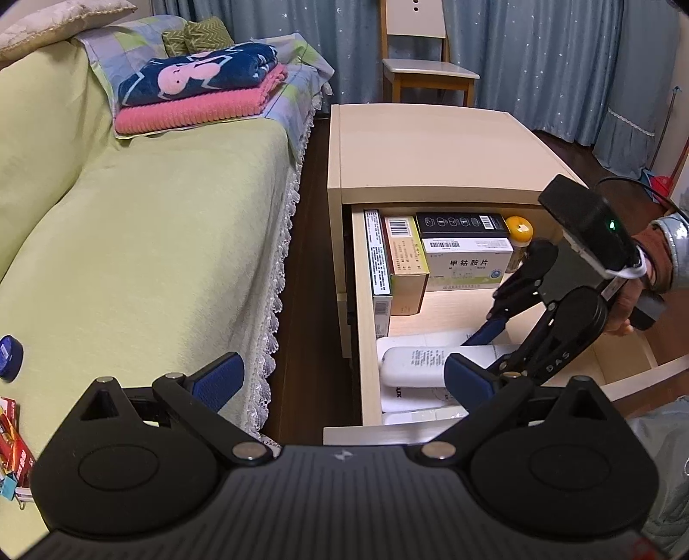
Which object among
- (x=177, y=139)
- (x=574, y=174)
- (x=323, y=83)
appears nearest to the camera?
(x=574, y=174)

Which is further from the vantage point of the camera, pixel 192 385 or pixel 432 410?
pixel 432 410

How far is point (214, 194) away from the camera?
506 mm

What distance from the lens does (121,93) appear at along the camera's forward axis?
2.334 ft

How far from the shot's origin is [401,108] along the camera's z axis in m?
0.603

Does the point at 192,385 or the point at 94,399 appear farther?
the point at 192,385

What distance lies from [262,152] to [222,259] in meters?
0.330

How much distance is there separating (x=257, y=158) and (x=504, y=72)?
5.372 feet

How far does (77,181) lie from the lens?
63.4 centimetres

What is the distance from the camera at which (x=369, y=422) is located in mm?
234

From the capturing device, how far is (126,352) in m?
0.305

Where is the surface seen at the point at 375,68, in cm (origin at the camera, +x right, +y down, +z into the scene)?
(15.5, -120.4, 156.1)

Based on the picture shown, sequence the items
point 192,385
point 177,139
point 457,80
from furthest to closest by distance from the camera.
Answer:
point 457,80 → point 177,139 → point 192,385

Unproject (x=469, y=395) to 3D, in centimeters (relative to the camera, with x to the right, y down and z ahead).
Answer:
(4.5, 4.3, 10.9)

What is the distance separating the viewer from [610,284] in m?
0.174

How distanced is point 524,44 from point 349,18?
98.2cm

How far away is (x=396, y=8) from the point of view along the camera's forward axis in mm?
1264

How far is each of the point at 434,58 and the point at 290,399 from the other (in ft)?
6.172

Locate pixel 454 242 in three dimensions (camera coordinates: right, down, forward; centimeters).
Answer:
(13.2, -4.7, 39.0)

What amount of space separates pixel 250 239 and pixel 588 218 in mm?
472

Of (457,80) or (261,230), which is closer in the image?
(261,230)

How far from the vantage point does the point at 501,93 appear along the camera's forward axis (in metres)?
1.520

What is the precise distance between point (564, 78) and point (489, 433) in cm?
215.8
